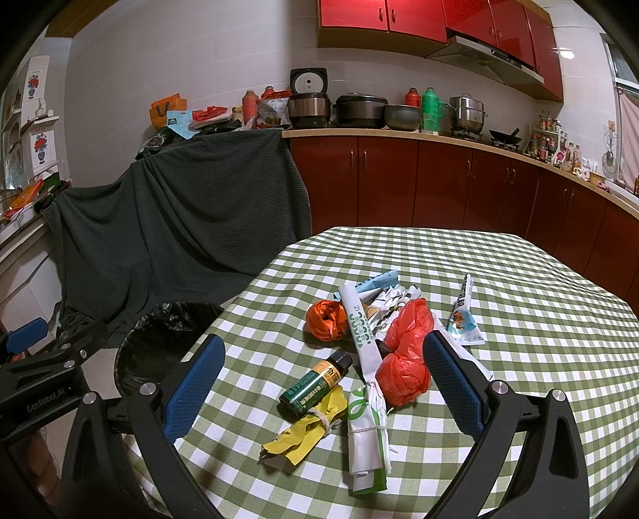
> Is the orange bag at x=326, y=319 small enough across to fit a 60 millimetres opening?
yes
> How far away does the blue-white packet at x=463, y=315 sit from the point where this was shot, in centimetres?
22.1 centimetres
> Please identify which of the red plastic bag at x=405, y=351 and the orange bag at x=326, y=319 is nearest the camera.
the red plastic bag
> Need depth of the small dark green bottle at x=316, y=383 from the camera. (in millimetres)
175 millimetres
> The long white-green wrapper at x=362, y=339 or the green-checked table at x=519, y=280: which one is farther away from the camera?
the green-checked table
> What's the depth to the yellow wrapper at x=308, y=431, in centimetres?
14.9 centimetres
